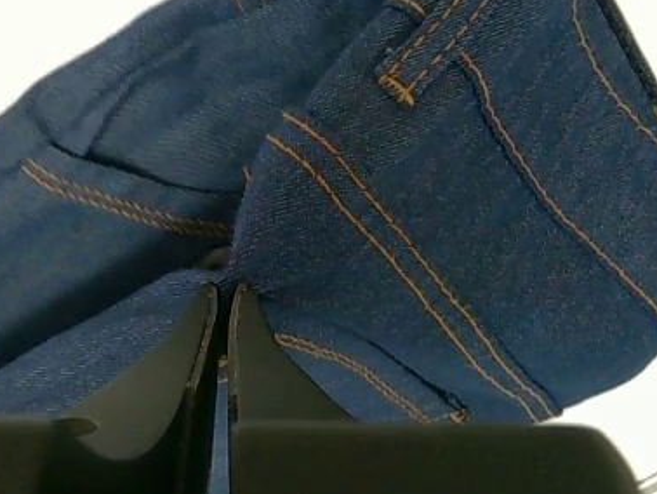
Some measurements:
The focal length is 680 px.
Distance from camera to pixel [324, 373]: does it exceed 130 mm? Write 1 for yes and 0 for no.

1

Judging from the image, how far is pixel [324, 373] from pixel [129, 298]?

70 mm

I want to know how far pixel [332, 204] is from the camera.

202 mm

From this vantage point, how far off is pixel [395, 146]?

203 mm

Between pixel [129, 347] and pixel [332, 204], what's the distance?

80 mm

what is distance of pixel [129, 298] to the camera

226 mm

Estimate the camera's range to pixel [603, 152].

222 mm

